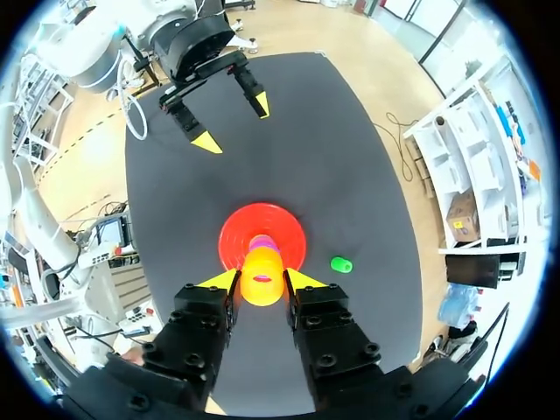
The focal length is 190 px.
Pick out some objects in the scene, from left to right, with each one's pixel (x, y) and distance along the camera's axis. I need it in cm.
1. red plate: [248, 221]; 34.4 cm
2. cardboard box: [411, 145]; 117.2 cm
3. cardboard box: [420, 164]; 112.9 cm

